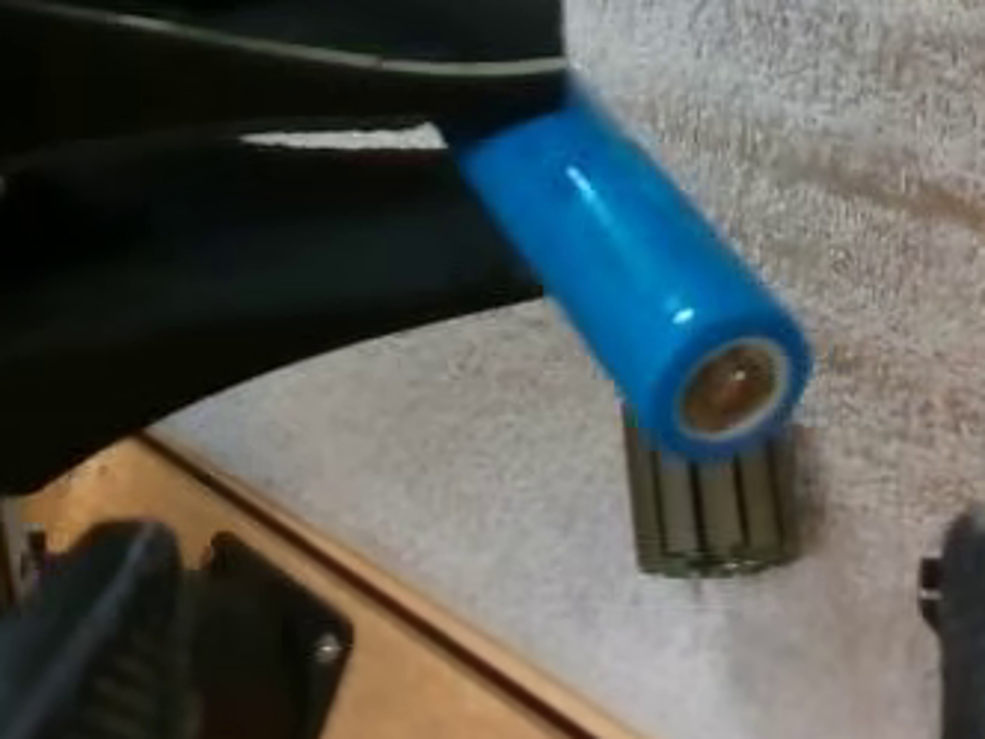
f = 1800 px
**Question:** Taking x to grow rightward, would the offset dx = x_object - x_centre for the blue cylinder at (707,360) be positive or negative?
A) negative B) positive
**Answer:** B)

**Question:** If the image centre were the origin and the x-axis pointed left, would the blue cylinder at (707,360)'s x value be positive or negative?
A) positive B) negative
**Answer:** B)

